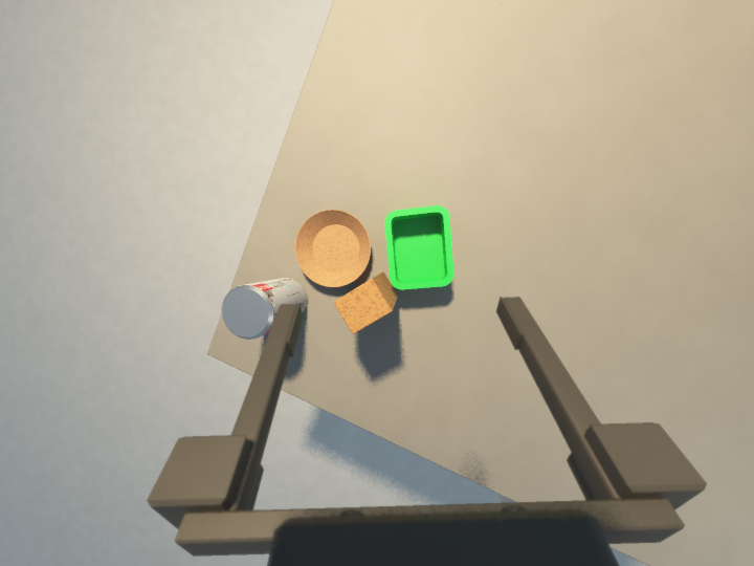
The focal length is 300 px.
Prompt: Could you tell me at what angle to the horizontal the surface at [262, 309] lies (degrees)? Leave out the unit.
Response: 1

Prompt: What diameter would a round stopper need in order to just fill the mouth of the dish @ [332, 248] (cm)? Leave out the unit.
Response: 11.0

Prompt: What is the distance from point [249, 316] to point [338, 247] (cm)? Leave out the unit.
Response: 16.5

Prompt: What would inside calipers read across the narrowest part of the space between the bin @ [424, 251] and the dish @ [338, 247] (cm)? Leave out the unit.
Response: 2.5

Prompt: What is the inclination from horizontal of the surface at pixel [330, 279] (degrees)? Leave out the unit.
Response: 47

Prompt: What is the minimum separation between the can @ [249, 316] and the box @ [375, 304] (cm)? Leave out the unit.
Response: 7.7

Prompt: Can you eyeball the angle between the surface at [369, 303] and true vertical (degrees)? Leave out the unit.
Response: 90

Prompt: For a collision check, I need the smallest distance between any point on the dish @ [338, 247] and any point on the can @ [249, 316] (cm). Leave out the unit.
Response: 2.2

